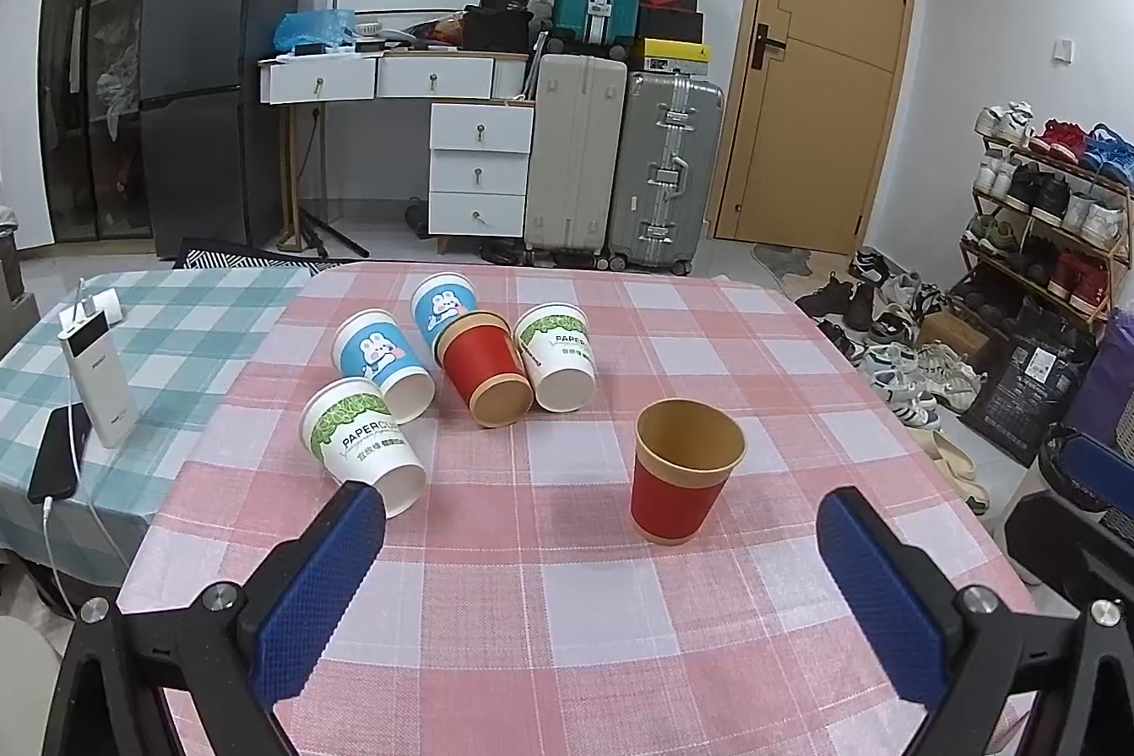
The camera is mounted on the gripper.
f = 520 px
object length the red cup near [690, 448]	118 millimeters
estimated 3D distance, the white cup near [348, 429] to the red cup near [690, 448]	282 millimeters
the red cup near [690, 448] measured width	70 millimeters
